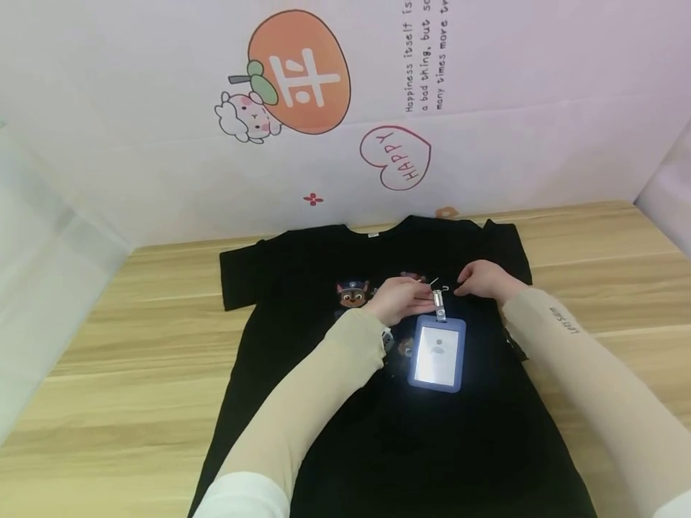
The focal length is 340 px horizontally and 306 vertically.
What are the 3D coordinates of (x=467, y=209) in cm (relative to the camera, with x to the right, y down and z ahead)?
(23.6, -10.7, 64.0)

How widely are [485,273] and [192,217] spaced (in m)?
0.537

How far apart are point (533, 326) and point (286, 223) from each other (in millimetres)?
481

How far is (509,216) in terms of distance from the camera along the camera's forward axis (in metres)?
0.631

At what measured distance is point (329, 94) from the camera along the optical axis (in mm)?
461

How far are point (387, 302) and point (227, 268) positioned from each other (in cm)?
34.6

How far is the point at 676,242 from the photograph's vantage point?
21.02 inches

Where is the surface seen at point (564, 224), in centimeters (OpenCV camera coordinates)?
(40.7, -7.1, 60.3)

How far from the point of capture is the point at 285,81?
0.449 meters

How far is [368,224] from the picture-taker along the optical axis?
67.0cm

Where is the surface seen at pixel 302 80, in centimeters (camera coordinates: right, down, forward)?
(-5.4, -25.5, 44.6)

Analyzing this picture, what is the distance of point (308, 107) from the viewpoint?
0.478m

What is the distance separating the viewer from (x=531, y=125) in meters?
0.499

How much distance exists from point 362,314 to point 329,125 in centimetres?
30.4

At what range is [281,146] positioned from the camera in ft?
1.772

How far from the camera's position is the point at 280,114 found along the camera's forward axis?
490 mm
